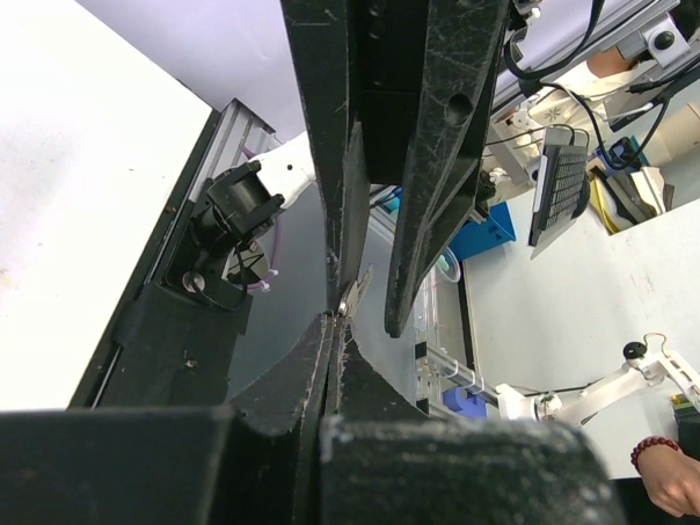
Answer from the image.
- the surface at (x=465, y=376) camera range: 943 mm
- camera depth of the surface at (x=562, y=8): 639 mm
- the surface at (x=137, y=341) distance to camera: 501 mm
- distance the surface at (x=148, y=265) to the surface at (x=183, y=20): 401 mm
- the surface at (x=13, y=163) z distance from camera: 486 mm
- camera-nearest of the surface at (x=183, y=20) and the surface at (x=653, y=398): The surface at (x=183, y=20)
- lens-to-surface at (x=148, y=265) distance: 556 mm
